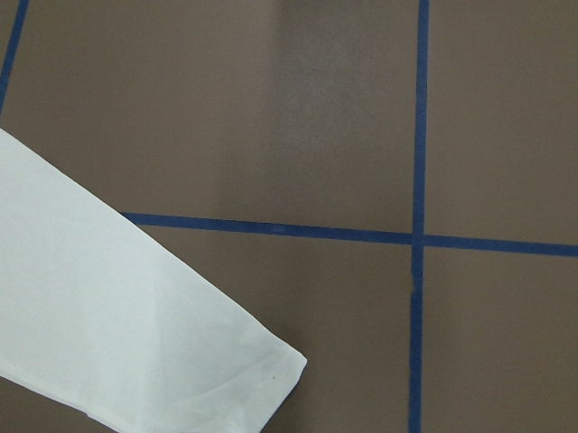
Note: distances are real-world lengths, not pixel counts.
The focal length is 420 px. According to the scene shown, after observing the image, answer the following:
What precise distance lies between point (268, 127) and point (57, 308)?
0.796ft

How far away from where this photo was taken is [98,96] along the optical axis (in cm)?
39.8

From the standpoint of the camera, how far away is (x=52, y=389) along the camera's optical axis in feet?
1.128

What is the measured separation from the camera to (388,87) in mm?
389

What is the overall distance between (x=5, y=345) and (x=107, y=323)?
3.51 inches

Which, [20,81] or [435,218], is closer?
[435,218]

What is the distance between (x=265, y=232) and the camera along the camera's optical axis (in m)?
0.365

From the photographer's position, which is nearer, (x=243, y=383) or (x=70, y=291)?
(x=243, y=383)

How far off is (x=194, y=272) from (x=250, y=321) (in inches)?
2.51

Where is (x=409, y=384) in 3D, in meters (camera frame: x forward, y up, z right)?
(0.336, -0.137, 0.096)

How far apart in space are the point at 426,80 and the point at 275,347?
0.277 m

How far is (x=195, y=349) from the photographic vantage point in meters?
0.346

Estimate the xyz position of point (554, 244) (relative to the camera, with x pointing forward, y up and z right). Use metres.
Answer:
(0.355, -0.025, 0.224)

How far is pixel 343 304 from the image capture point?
1.149 ft

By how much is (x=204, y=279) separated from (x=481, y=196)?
251 millimetres

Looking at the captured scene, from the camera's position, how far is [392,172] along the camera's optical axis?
0.372 m

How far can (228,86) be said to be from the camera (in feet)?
1.296

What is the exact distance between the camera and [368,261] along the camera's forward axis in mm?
357

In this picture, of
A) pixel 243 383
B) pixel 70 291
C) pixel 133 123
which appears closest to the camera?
pixel 243 383

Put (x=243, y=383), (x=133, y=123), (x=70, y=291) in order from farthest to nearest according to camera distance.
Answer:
1. (x=133, y=123)
2. (x=70, y=291)
3. (x=243, y=383)

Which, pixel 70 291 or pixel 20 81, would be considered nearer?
pixel 70 291

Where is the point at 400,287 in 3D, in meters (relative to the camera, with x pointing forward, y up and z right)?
(0.351, -0.061, 0.093)

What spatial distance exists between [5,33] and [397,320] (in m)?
0.466
